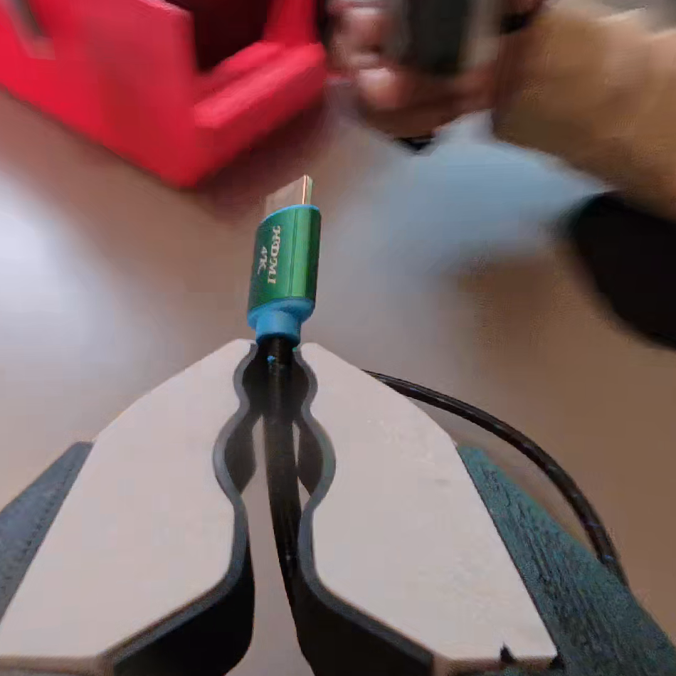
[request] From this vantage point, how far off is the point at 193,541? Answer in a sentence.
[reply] From the viewpoint of this photo, the point at 193,541 is 2.9 in away.
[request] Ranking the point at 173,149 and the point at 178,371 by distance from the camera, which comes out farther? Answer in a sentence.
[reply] Comparing the point at 173,149 with the point at 178,371, the object at greater depth is the point at 173,149.
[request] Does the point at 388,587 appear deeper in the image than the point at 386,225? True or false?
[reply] False.
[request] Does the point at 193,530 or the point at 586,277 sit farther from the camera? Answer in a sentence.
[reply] Comparing the point at 586,277 and the point at 193,530, the more distant object is the point at 586,277.
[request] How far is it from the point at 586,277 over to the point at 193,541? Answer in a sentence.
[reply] The point at 586,277 and the point at 193,541 sit about 13.8 in from each other.
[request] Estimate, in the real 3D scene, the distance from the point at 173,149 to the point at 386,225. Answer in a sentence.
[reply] Measured point to point, the point at 173,149 and the point at 386,225 are 5.3 in apart.
